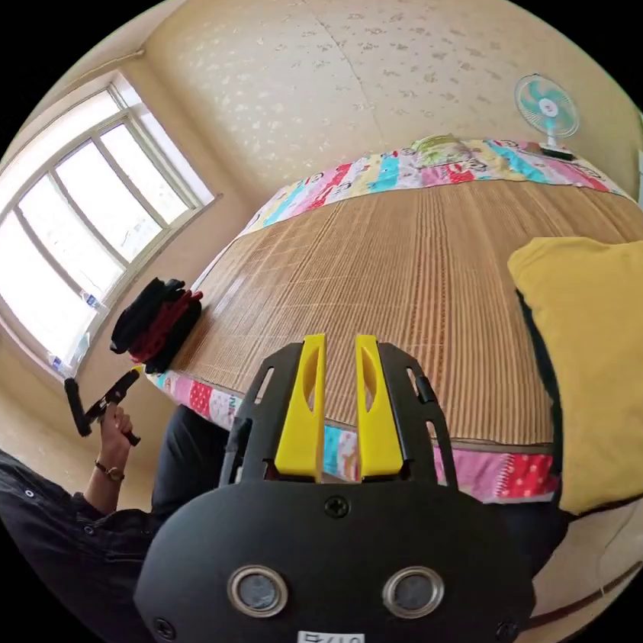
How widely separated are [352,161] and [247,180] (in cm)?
98.3

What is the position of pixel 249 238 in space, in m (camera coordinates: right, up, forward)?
(-0.401, 0.465, 1.127)

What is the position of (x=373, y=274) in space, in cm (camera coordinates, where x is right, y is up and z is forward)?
(11.6, 10.9, 47.4)

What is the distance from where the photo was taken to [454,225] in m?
0.459

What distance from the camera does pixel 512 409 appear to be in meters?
0.188

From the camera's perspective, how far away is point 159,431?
121.9 centimetres

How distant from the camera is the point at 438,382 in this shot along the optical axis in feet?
0.862

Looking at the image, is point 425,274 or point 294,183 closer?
point 425,274

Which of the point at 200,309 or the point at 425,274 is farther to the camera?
the point at 200,309

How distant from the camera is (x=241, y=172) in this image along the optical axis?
1653 mm

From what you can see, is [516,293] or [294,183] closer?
[516,293]

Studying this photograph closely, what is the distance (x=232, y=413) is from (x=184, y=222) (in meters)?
1.724

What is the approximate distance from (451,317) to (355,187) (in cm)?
87.6

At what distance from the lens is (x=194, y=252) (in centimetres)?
149.6

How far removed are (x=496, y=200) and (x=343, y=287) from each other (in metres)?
0.548

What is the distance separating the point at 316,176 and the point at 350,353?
1565 mm

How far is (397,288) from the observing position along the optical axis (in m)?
0.415

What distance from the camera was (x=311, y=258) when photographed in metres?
0.643

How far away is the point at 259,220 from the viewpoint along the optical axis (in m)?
1.279

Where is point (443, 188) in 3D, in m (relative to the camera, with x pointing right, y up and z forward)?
(0.422, 0.492, 0.615)

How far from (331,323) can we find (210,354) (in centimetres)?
39.5

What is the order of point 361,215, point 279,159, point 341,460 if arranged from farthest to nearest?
point 279,159
point 361,215
point 341,460

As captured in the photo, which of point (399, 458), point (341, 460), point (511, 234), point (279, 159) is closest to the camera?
point (399, 458)
